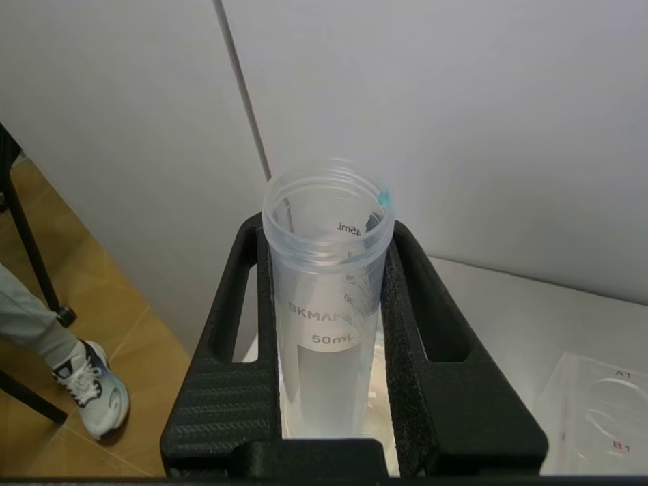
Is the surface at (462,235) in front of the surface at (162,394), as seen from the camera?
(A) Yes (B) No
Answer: (A) Yes
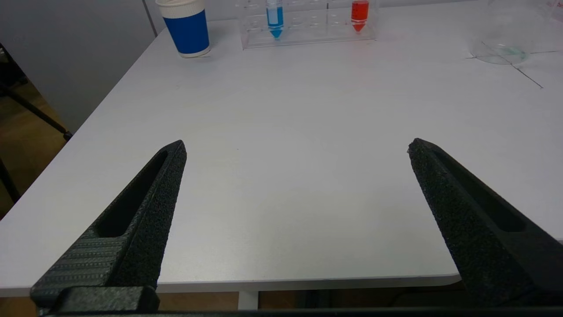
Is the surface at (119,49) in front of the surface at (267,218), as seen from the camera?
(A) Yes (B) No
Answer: (B) No
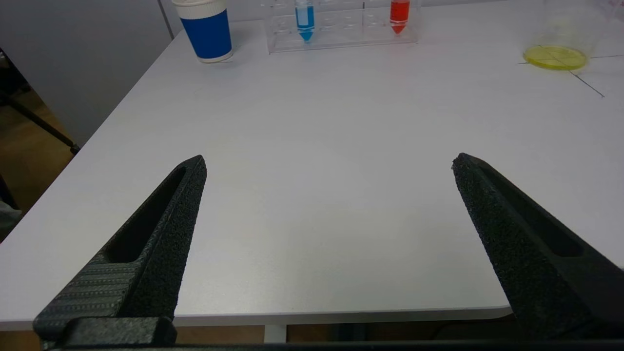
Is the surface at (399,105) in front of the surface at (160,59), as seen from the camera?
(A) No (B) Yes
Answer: (B) Yes
